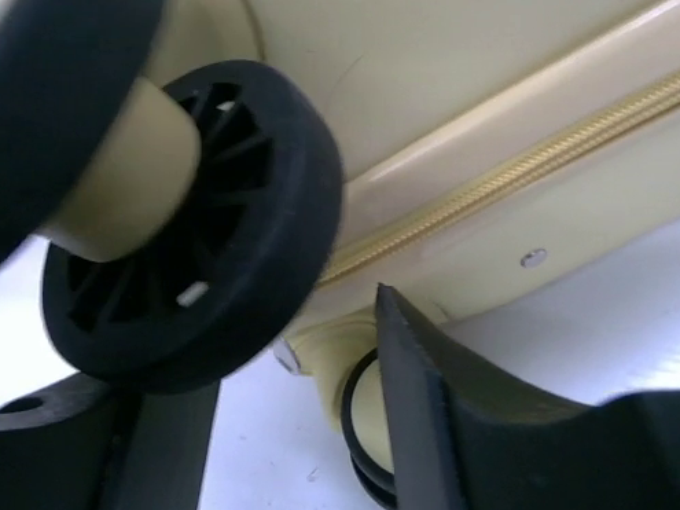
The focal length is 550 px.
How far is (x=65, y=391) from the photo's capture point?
81 mm

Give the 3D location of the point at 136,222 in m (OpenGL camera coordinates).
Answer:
(-0.034, 0.005, -0.088)

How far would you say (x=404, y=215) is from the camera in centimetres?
15.0

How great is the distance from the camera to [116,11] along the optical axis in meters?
0.067

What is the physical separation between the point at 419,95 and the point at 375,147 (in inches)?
0.67

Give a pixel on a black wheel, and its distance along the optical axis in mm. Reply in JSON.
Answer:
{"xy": [195, 226], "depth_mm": 90}

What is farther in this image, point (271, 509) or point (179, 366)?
point (271, 509)

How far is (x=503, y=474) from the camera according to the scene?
4.4 centimetres

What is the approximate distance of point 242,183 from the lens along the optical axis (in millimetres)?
92

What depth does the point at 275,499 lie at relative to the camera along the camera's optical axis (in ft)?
0.798

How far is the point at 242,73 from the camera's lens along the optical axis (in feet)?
0.333

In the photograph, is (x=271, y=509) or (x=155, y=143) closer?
(x=155, y=143)

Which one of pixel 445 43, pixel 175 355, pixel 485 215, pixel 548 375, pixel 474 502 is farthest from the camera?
pixel 548 375

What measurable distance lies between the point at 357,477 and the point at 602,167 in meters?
0.157

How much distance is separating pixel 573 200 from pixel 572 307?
0.079 meters

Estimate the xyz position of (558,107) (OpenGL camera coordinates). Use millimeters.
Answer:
(53, 36, -131)

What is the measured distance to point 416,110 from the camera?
0.427ft

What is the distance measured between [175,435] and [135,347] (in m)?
0.015
